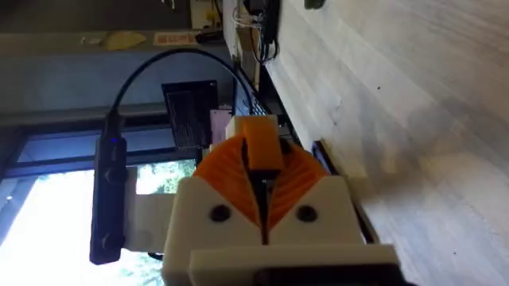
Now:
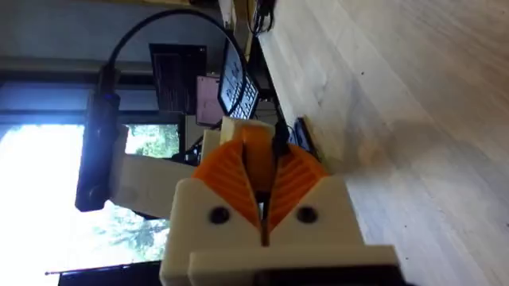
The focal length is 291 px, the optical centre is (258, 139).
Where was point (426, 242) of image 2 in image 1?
[484, 271]
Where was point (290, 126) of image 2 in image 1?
[308, 150]
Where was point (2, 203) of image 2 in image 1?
[31, 254]
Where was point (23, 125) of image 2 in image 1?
[49, 175]
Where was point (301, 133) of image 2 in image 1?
[320, 155]
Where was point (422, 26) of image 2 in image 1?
[439, 31]
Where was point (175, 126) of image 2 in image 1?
[193, 160]
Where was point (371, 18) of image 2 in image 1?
[379, 31]
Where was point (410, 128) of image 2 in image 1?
[442, 140]
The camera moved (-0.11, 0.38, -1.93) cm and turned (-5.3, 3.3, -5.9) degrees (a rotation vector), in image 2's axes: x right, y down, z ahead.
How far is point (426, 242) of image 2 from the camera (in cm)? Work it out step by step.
Match in image 1: (484, 271)
Lens distortion: small
With the camera's turn undone = (484, 271) rotated by (5.3, -3.3, 5.9) degrees = (438, 255)
Disparity in y = 255 - 242 = 13 px
Pixels from centre = 255 - 139 = 116 px
Depth = (focal length * move down - pixels from centre * move ahead) / disparity = (291 * 0.38 - 116 * (-1.93)) / 13 = (110.58 - (-223.88)) / 13 = 334.46 / 13 = 25.7 cm
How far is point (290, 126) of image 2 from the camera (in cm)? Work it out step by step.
Match in image 1: (308, 150)
Lens distortion: small
With the camera's turn undone = (308, 150) rotated by (5.3, -3.3, 5.9) degrees = (291, 127)
Disparity in x = 291 - 290 = 1 px, too small to triangulate
Estimated depth ~ 60.4 cm
